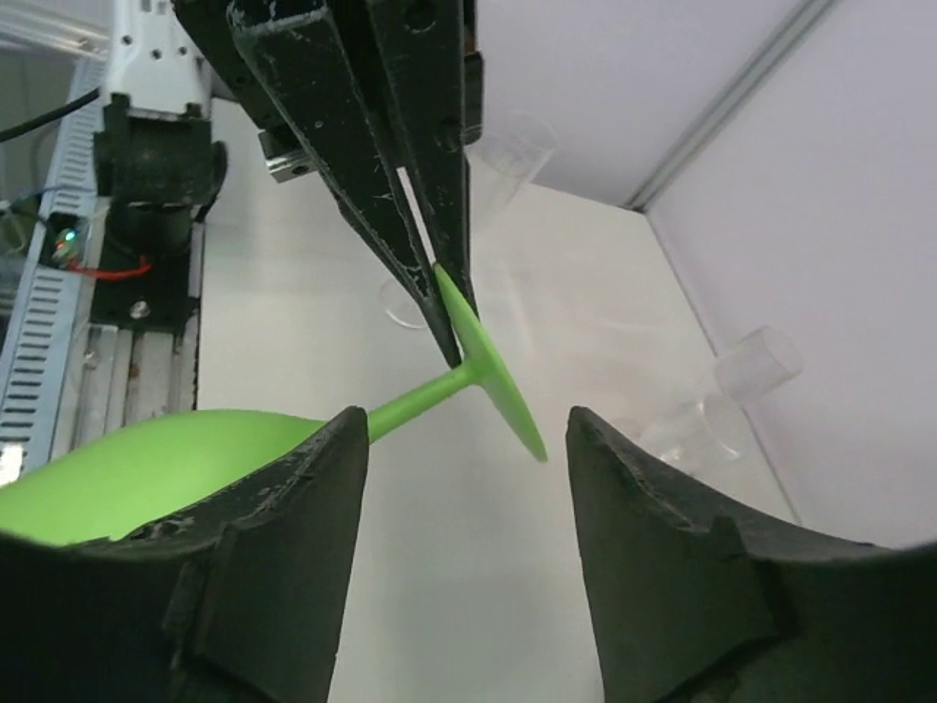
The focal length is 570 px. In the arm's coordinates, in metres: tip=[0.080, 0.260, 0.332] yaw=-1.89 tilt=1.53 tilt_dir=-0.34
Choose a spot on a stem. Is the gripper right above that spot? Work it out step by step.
Stem: pixel (396, 413)
Going straight down, the gripper lands at: (257, 631)
Error right in the picture ≈ -0.006 m, after correcting for the viewing angle (in raw pixels, the point is right of the landing spot)
Error up in the picture ≈ 0.019 m
Picture right, in the arm's axes = (cos(yaw), sin(yaw)) = (cos(-1.89), sin(-1.89)) = (-0.314, -0.949)
Picture up, in the arm's axes = (-sin(yaw), cos(yaw)) = (0.949, -0.314)
Move = error right · picture right + error up · picture up = -0.006 · (-0.314, -0.949) + 0.019 · (0.949, -0.314) = (0.020, 0.000) m
Goal = tip + move = (0.080, 0.260) + (0.020, 0.000) = (0.100, 0.260) m
Length of the move = √(0.020² + 0.000²) = 0.02000 m
Lined up (within 0.02 m)? 0.02000 ≥ 0.02, so no
